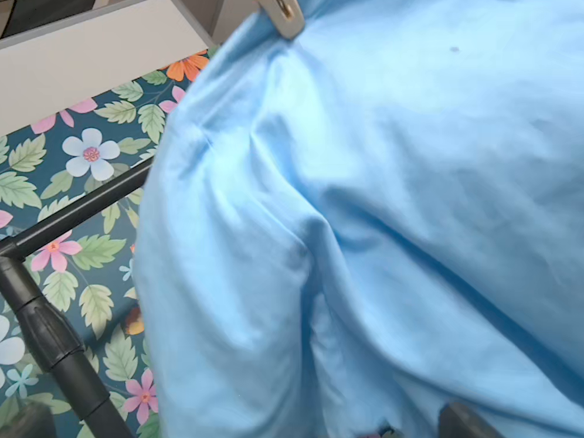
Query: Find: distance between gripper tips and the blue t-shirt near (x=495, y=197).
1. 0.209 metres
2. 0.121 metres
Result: 2.
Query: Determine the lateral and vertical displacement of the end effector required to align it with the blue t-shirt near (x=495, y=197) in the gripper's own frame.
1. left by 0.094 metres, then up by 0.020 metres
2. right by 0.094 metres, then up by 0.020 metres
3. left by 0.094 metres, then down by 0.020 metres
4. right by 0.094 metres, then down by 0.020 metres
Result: 2.
